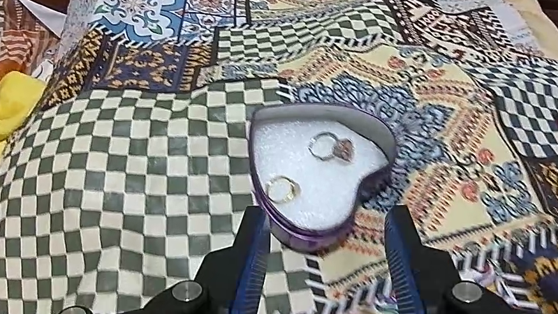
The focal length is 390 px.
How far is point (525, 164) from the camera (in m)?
0.275
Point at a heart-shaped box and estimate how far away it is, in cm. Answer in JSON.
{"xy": [321, 168], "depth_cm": 25.5}
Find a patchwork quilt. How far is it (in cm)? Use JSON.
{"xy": [124, 180], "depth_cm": 23.9}
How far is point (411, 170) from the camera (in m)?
0.271
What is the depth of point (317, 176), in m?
0.251
